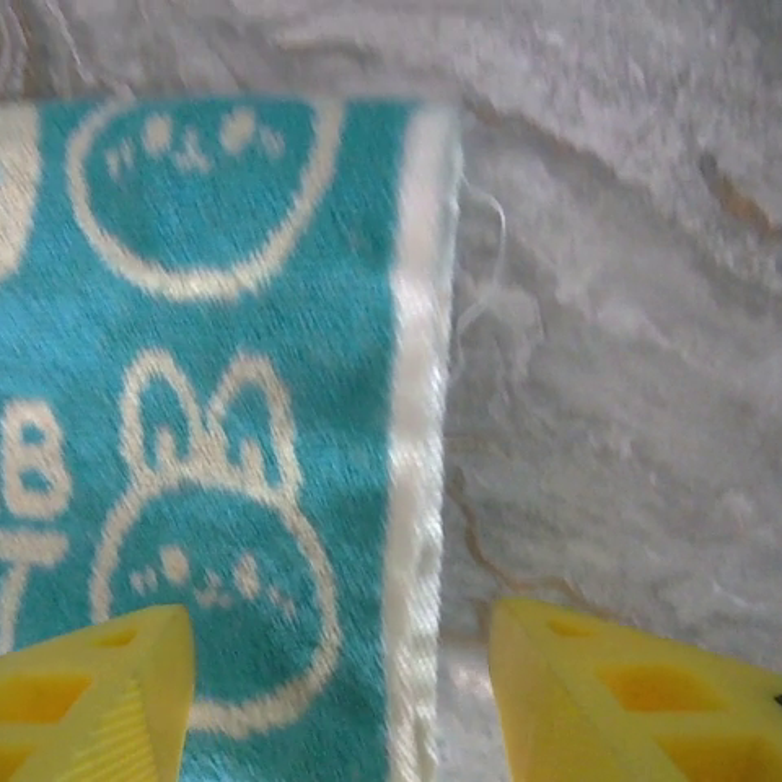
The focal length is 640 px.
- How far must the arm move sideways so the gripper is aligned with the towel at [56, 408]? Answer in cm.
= 5.5 left
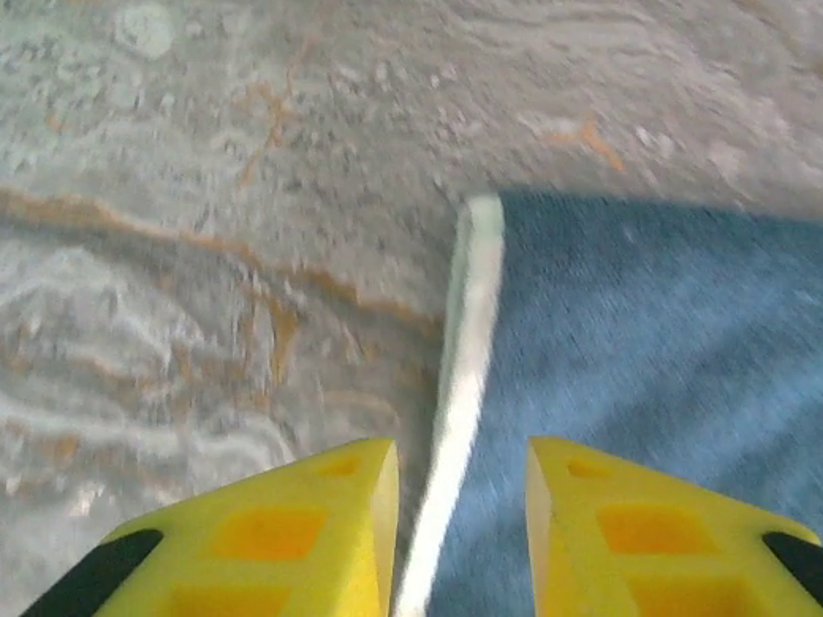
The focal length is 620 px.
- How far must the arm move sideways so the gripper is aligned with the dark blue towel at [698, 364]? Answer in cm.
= 5.3 right
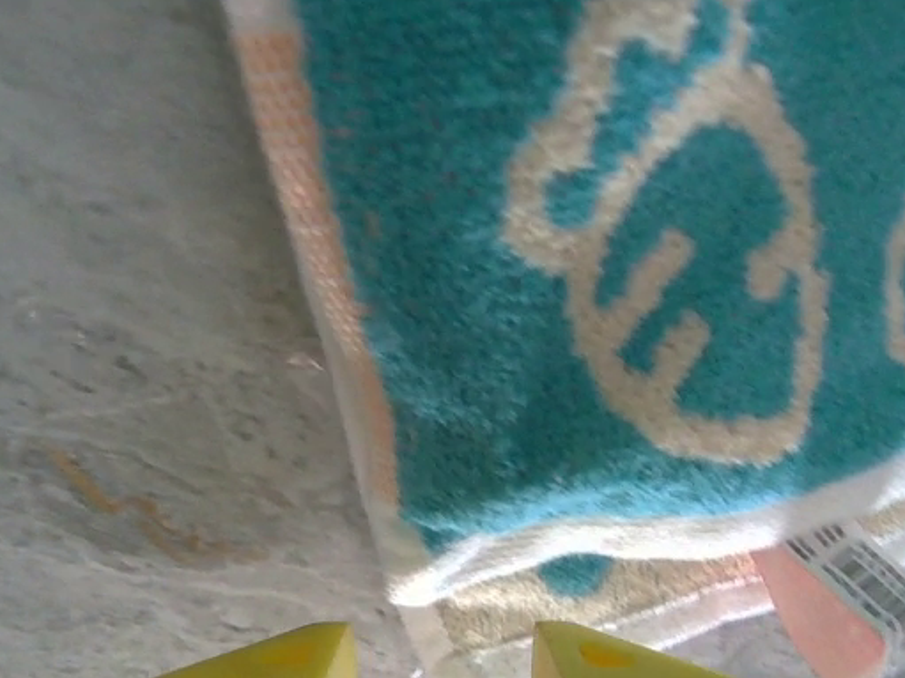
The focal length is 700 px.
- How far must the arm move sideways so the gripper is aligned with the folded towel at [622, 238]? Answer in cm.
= 2.1 right
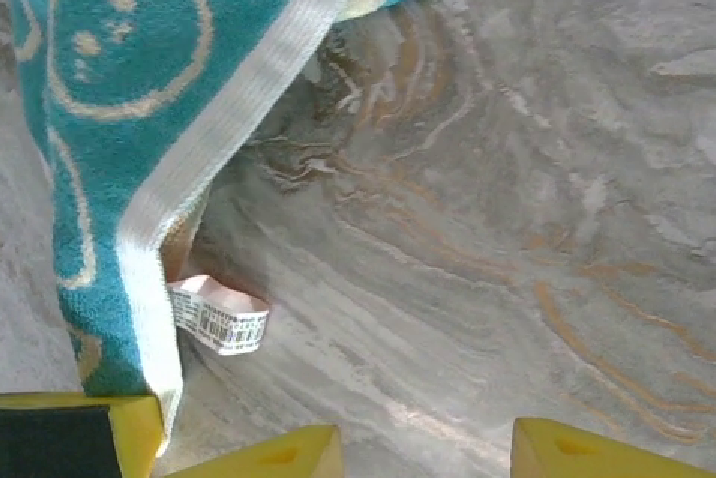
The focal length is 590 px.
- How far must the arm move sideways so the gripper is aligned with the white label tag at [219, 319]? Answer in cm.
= 6.8 left
